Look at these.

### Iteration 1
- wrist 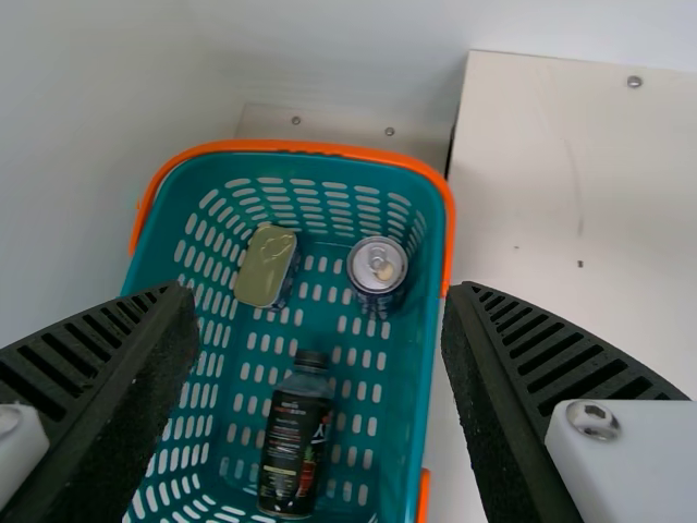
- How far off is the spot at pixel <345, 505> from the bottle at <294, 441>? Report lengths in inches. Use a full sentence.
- The distance from the bottle at <294, 441> to the spot at pixel <345, 505> is 4.3 inches.
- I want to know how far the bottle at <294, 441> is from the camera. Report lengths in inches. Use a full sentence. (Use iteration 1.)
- The bottle at <294, 441> is at a depth of 16.8 inches.

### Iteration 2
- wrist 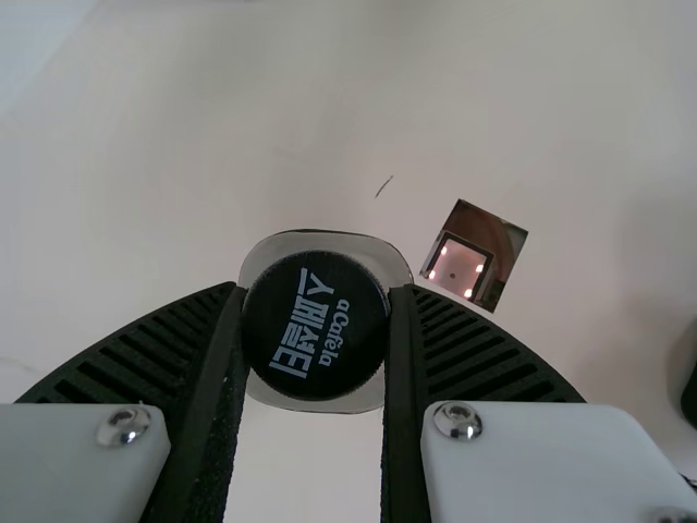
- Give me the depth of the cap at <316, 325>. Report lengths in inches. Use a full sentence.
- From the viewpoint of this photo, the cap at <316, 325> is 4.3 inches away.

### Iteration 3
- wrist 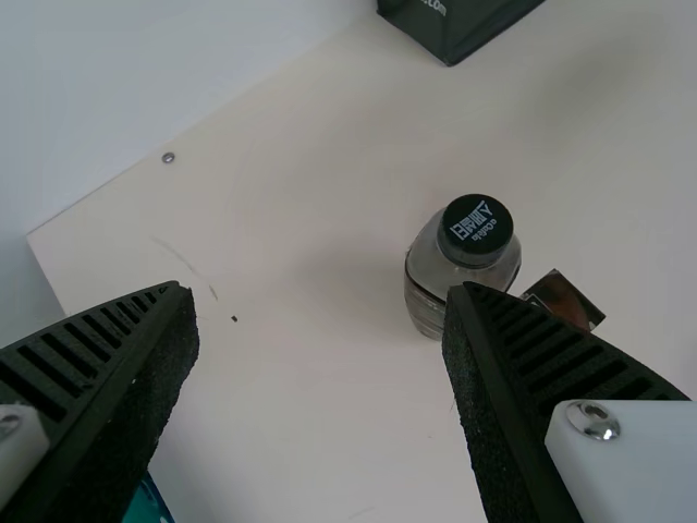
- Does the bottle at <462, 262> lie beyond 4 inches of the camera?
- Yep
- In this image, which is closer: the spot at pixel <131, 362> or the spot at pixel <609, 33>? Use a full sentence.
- Of the spot at pixel <131, 362> and the spot at pixel <609, 33>, nearest the camera position is the spot at pixel <131, 362>.
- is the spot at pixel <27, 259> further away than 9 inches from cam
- Yep

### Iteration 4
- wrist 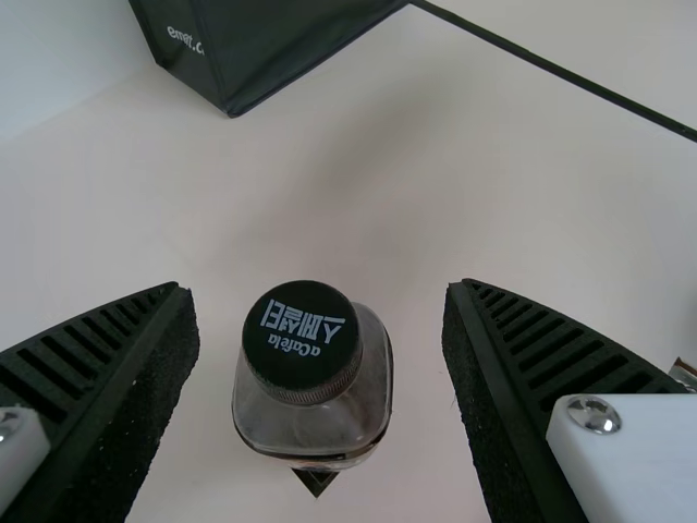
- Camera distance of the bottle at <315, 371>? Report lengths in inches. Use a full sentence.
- The bottle at <315, 371> sits 5.2 inches from the camera.
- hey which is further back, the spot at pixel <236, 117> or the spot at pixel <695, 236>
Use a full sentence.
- Between the spot at pixel <236, 117> and the spot at pixel <695, 236>, the more distant from the lens is the spot at pixel <236, 117>.
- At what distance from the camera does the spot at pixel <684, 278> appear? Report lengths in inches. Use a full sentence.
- From where the picture was taken, the spot at pixel <684, 278> is about 13.1 inches away.
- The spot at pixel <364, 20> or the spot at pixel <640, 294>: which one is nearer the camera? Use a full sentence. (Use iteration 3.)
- Of the spot at pixel <364, 20> and the spot at pixel <640, 294>, nearest the camera position is the spot at pixel <640, 294>.
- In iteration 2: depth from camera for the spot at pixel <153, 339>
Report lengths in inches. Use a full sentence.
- The range from the camera to the spot at pixel <153, 339> is 3.8 inches.
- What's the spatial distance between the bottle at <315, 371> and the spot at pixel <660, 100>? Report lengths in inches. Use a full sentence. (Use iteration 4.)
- The bottle at <315, 371> and the spot at pixel <660, 100> sit about 19.2 inches from each other.
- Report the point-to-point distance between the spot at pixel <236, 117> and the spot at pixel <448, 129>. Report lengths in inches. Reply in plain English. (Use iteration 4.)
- Straight-line distance, the spot at pixel <236, 117> to the spot at pixel <448, 129>: 8.3 inches.
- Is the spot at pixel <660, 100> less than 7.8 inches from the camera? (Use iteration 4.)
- Nope
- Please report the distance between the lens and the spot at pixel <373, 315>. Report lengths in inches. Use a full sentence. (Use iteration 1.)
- Looking through the camera, the spot at pixel <373, 315> is about 19.4 inches away.
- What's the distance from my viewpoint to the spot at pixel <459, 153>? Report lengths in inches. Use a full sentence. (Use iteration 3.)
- The spot at pixel <459, 153> sits 17.5 inches from the camera.
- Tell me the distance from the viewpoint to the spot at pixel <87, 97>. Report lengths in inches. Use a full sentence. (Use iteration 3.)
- Relative to the camera, the spot at pixel <87, 97> sits at a depth of 15.2 inches.
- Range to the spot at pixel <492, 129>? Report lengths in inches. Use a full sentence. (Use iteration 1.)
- The estimated depth of the spot at pixel <492, 129> from the camera is 16.9 inches.
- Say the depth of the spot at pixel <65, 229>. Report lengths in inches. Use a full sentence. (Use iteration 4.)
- Seen from the camera, the spot at pixel <65, 229> lies at a depth of 14.1 inches.
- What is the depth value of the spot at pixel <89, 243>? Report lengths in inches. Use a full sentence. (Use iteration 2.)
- From the lens, the spot at pixel <89, 243> is about 13.0 inches away.
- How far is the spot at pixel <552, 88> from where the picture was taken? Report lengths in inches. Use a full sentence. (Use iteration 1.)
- The spot at pixel <552, 88> has a depth from the camera of 17.1 inches.
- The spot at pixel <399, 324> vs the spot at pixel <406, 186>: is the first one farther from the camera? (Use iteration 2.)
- Nope
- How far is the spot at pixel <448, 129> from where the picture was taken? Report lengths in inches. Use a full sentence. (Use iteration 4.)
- The scene depth at the spot at pixel <448, 129> is 16.3 inches.
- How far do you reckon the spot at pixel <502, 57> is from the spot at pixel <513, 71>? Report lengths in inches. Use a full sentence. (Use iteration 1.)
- The spot at pixel <513, 71> lies at a distance from the spot at pixel <502, 57> of about 0.8 inches.
